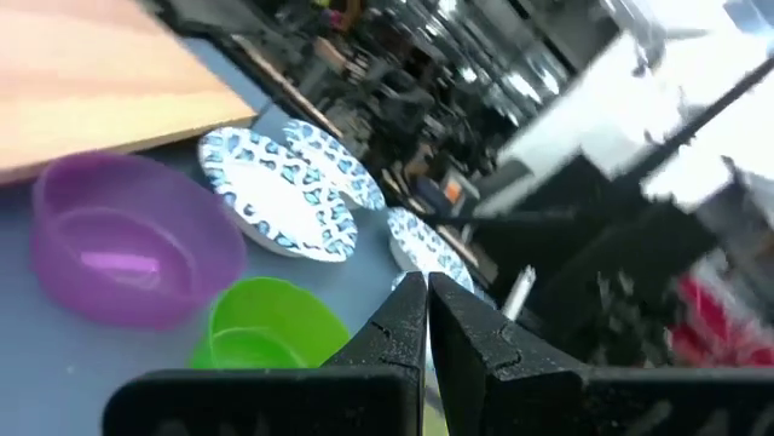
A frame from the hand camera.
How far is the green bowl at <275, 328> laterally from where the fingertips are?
left 0.097 m
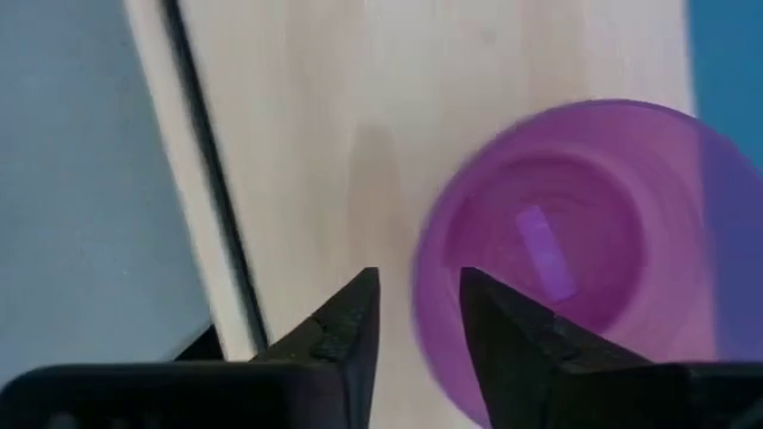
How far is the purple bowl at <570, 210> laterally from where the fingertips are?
right 0.070 m
